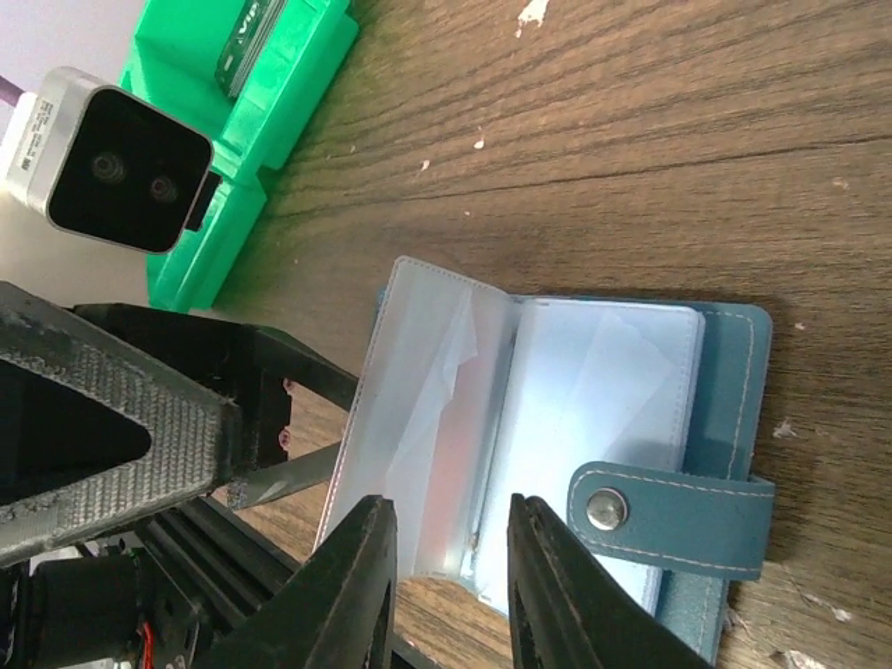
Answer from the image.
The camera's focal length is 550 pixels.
> Is moving up or moving down in the wrist cam view what aims the gripper at the green tray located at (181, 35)?
up
> How far in front of the tool tip does the green tray sit along the gripper's pointing direction, ignoring sideways offset, in cm? Number only.
37.7
> Is the green tray leftward or rightward of the gripper?
left
